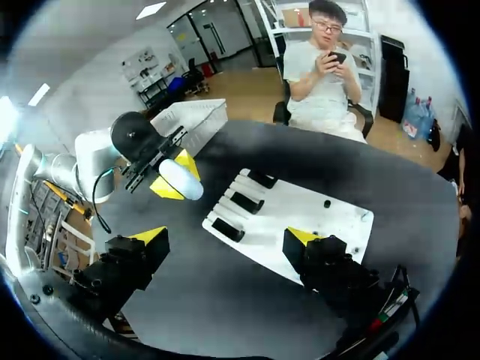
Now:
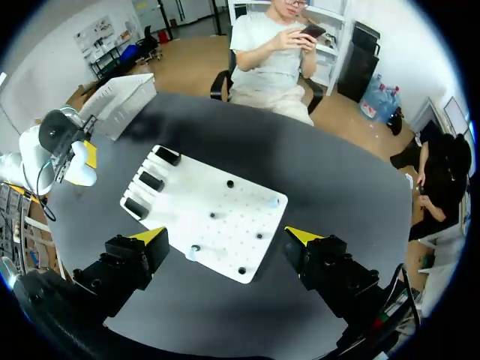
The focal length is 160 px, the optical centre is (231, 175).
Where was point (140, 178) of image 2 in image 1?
[232, 200]
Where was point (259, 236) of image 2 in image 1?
[356, 250]
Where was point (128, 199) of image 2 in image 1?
[218, 220]
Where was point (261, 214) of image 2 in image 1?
[355, 231]
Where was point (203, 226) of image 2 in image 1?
hidden
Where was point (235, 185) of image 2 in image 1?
[332, 205]
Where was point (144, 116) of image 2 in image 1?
[218, 141]
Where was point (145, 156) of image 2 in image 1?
[232, 179]
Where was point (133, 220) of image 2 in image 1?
[219, 241]
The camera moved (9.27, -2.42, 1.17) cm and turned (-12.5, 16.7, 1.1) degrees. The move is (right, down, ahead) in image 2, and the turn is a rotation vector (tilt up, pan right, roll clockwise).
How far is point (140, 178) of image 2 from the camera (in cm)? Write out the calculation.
Same point in image 1: (232, 200)
Lens distortion: too large to triangulate
Depth ≈ 27.1 cm
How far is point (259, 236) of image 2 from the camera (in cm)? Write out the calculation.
Same point in image 1: (356, 250)
Lens distortion: too large to triangulate
Depth ≈ 22.5 cm
